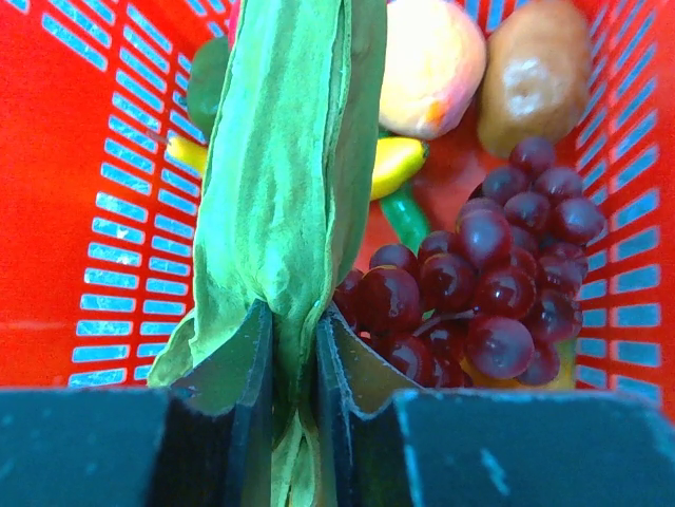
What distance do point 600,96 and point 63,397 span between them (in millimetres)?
281

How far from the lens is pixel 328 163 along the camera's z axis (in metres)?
0.114

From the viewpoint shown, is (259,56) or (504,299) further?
(504,299)

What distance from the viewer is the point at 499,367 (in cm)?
18.4

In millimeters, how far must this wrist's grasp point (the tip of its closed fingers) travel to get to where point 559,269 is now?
128

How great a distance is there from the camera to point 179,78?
315 mm

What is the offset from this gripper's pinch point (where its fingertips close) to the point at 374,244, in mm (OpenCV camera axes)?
(39, -23, 166)

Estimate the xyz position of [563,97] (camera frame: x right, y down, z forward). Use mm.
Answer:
(120, -83, 251)

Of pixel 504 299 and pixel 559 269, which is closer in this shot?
pixel 504 299

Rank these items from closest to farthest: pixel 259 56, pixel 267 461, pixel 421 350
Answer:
pixel 267 461 < pixel 259 56 < pixel 421 350

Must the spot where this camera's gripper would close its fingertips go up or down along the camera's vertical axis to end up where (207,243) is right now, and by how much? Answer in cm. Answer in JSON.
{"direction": "up", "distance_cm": 2.0}

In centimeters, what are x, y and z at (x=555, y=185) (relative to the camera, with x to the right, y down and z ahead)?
(10.6, -3.3, 23.0)

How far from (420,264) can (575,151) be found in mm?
131

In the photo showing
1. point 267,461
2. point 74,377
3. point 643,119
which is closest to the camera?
point 267,461

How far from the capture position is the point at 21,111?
0.208 m

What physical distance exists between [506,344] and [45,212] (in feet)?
0.739

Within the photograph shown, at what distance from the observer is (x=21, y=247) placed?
0.209m

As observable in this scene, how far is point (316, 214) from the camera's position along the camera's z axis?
0.375 feet

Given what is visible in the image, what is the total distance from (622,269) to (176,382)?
203mm

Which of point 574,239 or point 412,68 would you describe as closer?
point 574,239

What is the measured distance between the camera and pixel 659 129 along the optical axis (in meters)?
0.189

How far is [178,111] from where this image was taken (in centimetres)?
31.5

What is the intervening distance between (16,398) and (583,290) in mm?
264

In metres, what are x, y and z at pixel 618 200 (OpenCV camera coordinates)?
(0.128, -0.024, 0.218)

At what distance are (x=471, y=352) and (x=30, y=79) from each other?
242 millimetres

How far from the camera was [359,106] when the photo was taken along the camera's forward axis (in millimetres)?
122

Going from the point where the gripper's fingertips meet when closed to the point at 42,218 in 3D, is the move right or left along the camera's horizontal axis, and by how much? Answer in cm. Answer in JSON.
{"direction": "left", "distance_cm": 13.6}
